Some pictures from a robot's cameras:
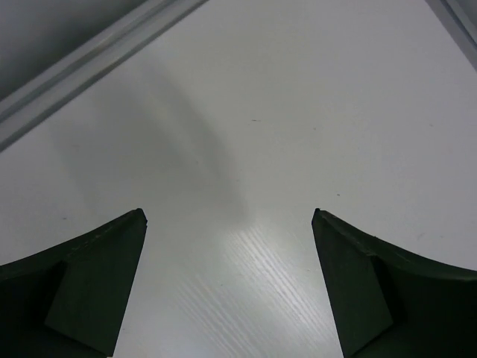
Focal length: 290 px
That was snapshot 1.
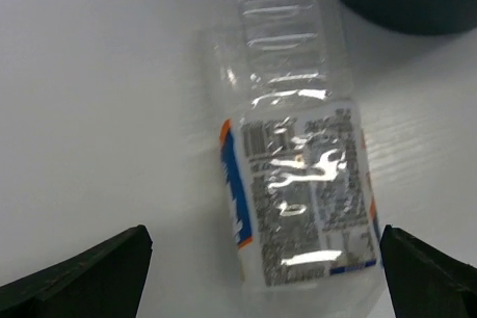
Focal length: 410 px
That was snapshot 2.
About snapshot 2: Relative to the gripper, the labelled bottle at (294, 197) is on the right.
